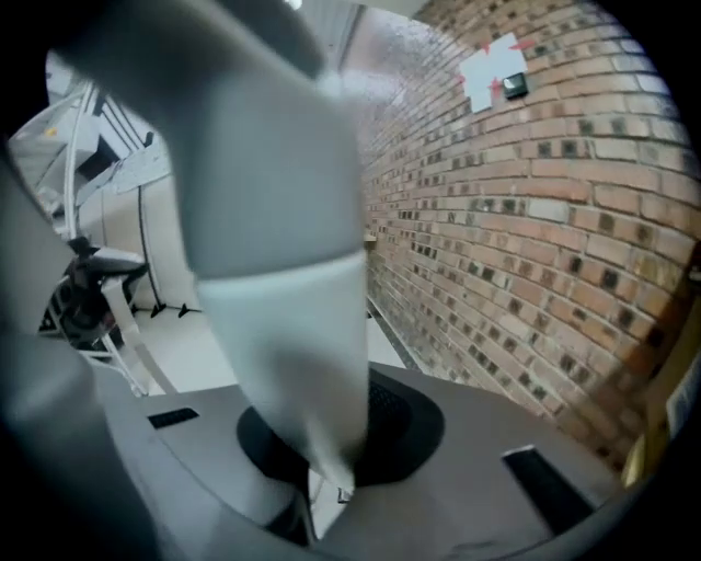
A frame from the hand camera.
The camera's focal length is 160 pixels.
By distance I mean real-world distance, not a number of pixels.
The straight-line distance between pixel (428, 255) and pixel (377, 184) is 89 cm.
From the lens, pixel (210, 334) is about 111 cm away.
Looking at pixel (436, 353) and pixel (493, 236), the one further back is pixel (436, 353).
The distance from the camera to pixel (388, 276) is 123 cm.
Straight-line distance, pixel (436, 353) to pixel (493, 236): 59 cm.
The range from the camera to pixel (227, 380) is 77 cm.
